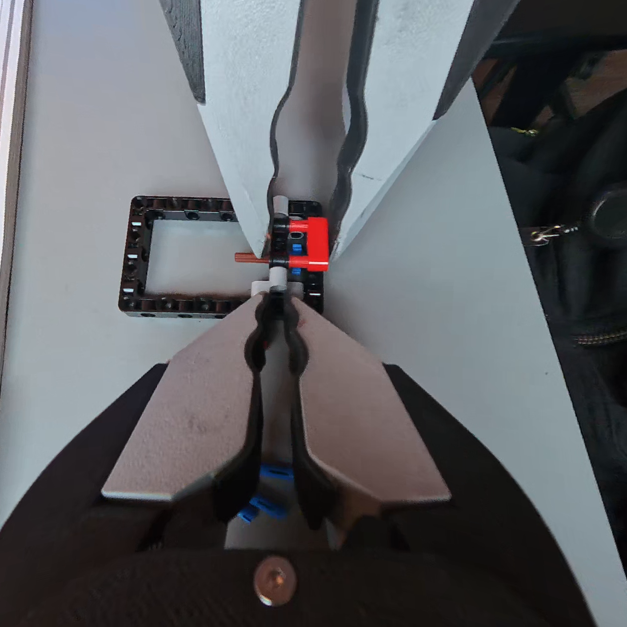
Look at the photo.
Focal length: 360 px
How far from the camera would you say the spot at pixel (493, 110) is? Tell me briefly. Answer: It's about 18.0 inches away.
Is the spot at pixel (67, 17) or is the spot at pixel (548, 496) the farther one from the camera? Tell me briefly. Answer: I think the spot at pixel (67, 17).
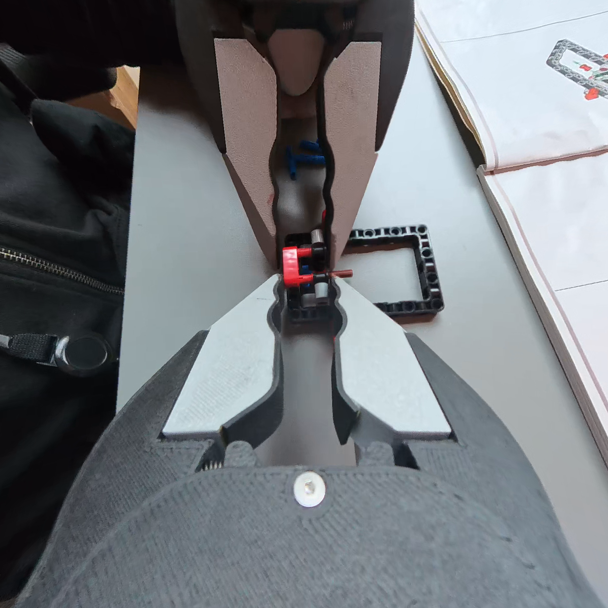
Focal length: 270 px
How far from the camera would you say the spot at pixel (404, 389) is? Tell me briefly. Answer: It's about 2.9 inches away.
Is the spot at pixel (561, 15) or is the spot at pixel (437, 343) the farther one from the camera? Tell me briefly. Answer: I think the spot at pixel (561, 15).
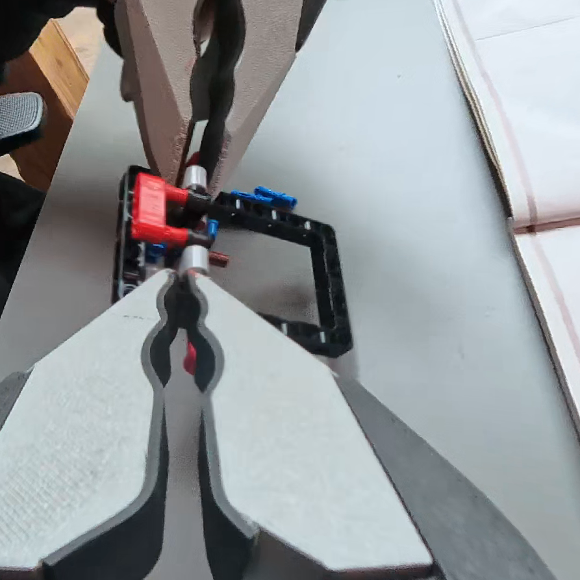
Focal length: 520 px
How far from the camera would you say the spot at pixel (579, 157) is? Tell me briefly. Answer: It's about 8.8 inches away.
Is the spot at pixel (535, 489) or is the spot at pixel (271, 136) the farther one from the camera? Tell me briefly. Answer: I think the spot at pixel (271, 136).
